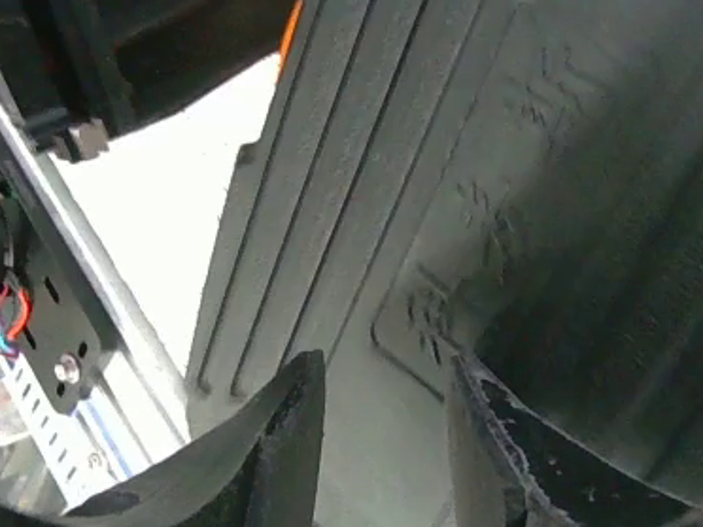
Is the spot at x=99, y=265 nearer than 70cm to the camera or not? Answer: yes
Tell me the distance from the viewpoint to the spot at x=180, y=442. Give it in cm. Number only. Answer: 33.4
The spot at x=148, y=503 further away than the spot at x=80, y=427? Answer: no
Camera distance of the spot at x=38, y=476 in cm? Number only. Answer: 43.1
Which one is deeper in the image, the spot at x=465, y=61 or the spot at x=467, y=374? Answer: spot at x=465, y=61
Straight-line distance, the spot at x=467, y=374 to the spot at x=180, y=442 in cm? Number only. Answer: 23.7
